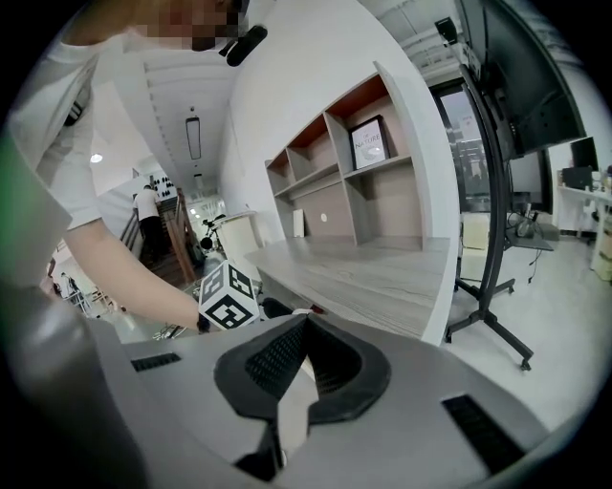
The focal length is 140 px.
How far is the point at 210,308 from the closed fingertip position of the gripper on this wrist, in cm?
14.1

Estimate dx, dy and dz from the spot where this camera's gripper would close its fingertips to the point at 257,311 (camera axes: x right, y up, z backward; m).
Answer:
(-0.067, -0.048, -0.086)

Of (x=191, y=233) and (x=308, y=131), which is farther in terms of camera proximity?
(x=191, y=233)

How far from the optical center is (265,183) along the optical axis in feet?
4.422

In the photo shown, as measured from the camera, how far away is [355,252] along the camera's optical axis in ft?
1.644

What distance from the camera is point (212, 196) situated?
3.744m

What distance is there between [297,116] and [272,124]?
0.349 metres

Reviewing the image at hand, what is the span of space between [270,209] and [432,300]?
146.3 cm

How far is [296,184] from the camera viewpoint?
75.5cm

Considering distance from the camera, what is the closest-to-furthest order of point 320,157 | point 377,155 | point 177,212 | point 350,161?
point 377,155 → point 350,161 → point 320,157 → point 177,212

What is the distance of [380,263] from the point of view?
1.238 feet

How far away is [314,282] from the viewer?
0.375 m

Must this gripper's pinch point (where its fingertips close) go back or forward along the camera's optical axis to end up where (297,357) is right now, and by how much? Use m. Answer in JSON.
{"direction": "back", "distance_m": 0.018}

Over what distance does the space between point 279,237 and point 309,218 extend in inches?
24.27

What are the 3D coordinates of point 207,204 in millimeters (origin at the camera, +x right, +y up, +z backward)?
(-2970, 1124, -3705)

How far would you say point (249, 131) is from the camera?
127.4 centimetres

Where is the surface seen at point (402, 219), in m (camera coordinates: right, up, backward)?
(0.367, 0.092, -0.501)

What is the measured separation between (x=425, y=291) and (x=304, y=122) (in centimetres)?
95.9

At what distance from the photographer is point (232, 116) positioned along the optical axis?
1.509 meters

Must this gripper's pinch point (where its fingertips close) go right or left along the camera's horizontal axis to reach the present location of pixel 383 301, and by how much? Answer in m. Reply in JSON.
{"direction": "right", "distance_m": 0.146}

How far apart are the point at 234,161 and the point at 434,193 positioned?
2445 millimetres

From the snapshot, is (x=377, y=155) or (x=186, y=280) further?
(x=186, y=280)

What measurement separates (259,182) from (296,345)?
161.2cm

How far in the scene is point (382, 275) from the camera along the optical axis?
1.034ft

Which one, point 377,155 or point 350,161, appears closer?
point 377,155

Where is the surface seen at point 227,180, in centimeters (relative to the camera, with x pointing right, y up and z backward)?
(-170.8, 132.5, -266.9)

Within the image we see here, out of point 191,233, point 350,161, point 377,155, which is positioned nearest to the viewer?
point 377,155
